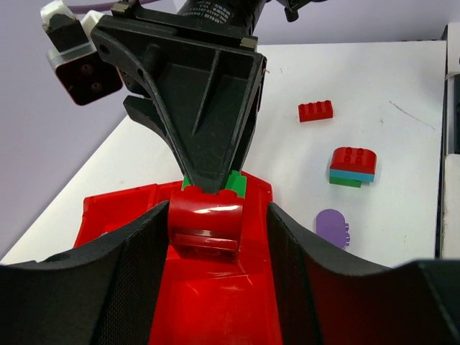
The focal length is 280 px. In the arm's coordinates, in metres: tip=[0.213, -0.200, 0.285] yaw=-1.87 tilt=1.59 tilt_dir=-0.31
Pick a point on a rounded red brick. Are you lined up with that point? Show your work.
Rounded red brick: pixel (205, 223)
Where the gripper would land, going straight down: (217, 207)
Gap right in the picture ≈ 0.001 m
Gap up in the picture ≈ -0.021 m
Picture right, in the arm's axes = (cos(yaw), sin(yaw)) = (cos(-1.87), sin(-1.87)) = (-0.295, -0.956)
Picture up, in the arm's axes = (-sin(yaw), cos(yaw)) = (0.956, -0.295)
Move = gap right · picture right + gap up · picture up = 0.001 · (-0.295, -0.956) + (-0.021) · (0.956, -0.295) = (-0.020, 0.005) m
Target = tip + move = (0.213, -0.200) + (-0.020, 0.005) = (0.193, -0.195) m
Length of the move = √((-0.020)² + 0.005²) = 0.021 m
Lined up (within 0.02 m)? 0.021 ≥ 0.02, so no
